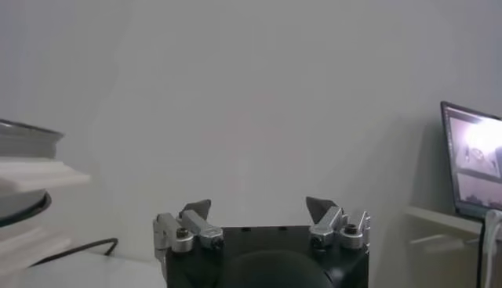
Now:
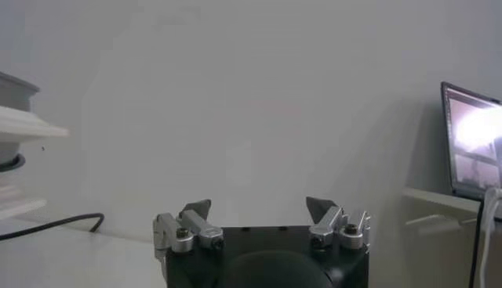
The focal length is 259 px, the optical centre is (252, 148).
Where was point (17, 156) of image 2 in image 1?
[45, 196]
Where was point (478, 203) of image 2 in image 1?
[480, 225]
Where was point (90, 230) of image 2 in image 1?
[105, 253]
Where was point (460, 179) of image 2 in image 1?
[463, 198]
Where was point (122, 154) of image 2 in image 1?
[134, 180]
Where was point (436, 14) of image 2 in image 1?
[433, 36]
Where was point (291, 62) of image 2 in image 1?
[293, 87]
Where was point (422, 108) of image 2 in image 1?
[423, 127]
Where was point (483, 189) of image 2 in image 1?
[487, 207]
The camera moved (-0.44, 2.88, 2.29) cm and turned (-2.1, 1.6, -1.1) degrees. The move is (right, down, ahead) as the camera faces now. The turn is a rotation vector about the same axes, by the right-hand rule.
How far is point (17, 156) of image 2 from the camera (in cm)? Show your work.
Same point in image 1: (45, 196)
Lens distortion: small
Without the rotation = (45, 196) rotated by (2.1, -1.6, 1.1) degrees = (33, 183)
Parallax in y = 183 - 156 = 27 px
Pixels from centre = 183 - 148 = 35 px
Depth = (focal length × move down - pixels from centre × move ahead) / parallax = (259 × 2.88 - 35 × 2.29) / 27 = (745.92 - 80.15) / 27 = 665.77 / 27 = 24.7 cm
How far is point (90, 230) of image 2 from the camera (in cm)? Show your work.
Same point in image 1: (105, 253)
Lens distortion: small
Without the rotation = (105, 253) rotated by (2.1, -1.6, 1.1) degrees = (96, 241)
Parallax in y = 241 - 230 = 11 px
Pixels from centre = 241 - 148 = 93 px
Depth = (focal length × move down - pixels from centre × move ahead) / parallax = (259 × 2.88 - 93 × 2.29) / 11 = (745.92 - 212.97) / 11 = 532.95 / 11 = 48.5 cm
